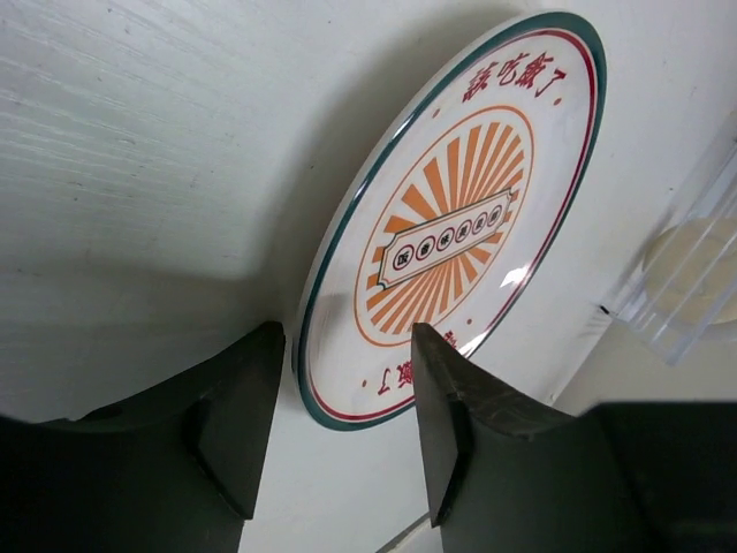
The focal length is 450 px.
Is it the spot at (503, 92) or the orange-patterned plate at pixel (455, 225) that's closer to the camera?
Answer: spot at (503, 92)
Tell me if the spot at (679, 196) is farther away than the spot at (211, 323).
Answer: Yep
Let me know the depth of the spot at (654, 122). In inches, please. Just the number.
Answer: 13.2
What's farther from the viewpoint: the spot at (545, 203) or the spot at (195, 323)?
Answer: spot at (545, 203)
